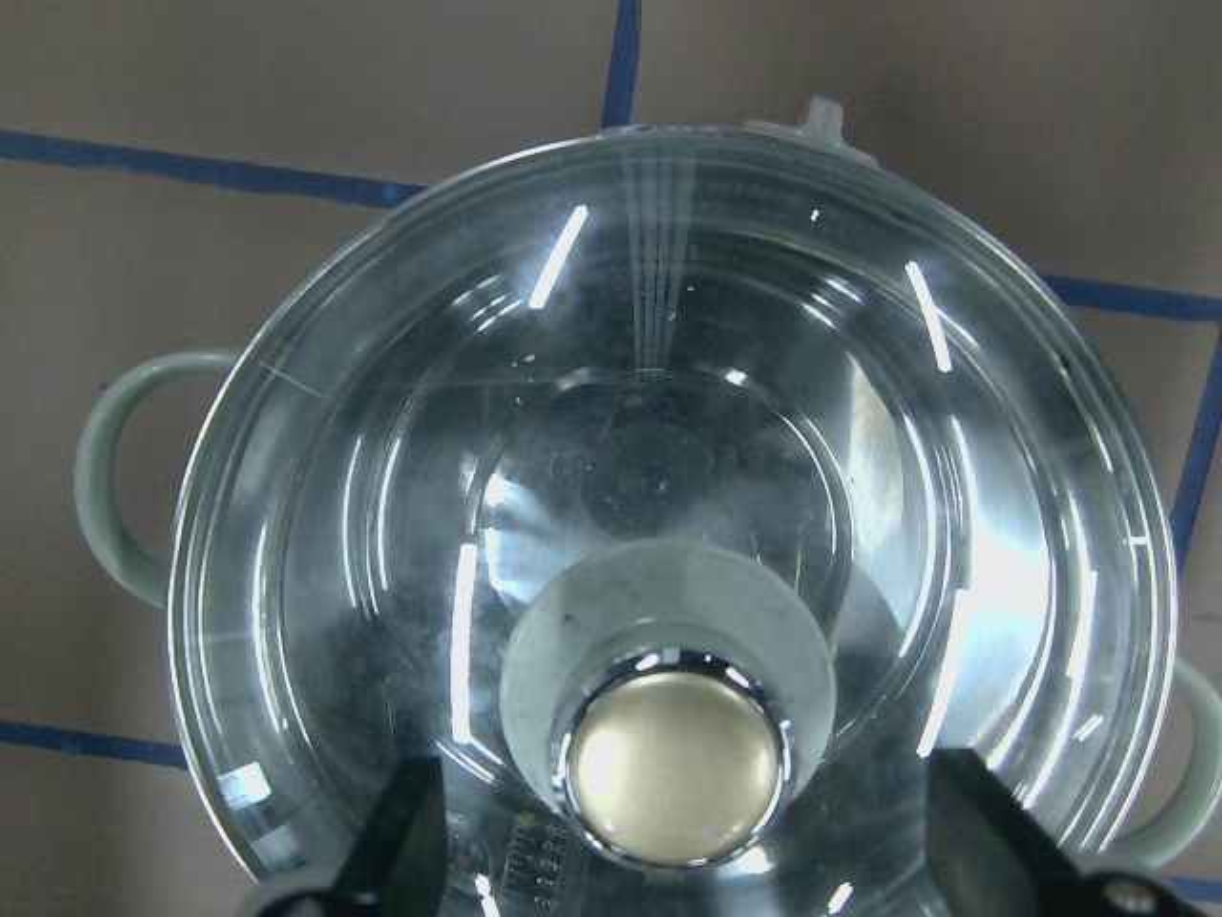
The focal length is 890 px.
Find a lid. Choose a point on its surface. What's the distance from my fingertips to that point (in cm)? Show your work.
Where the fingertips would meet: pixel (680, 781), depth ≈ 16.0 cm
Lid: pixel (957, 533), depth ≈ 22.2 cm
Ahead = object depth - fingertip depth = 22.2 - 16.0 = 6.2 cm
Right of the fingertips ≈ 7.4 cm
Down from the fingertips ≈ -4.0 cm
Distance = √(ahead² + right² + down²) = √(6.2² + 7.4² + (-4.0)²) = 10.4 cm
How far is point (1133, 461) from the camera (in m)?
0.196
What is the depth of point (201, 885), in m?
0.360
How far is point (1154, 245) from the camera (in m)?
0.323
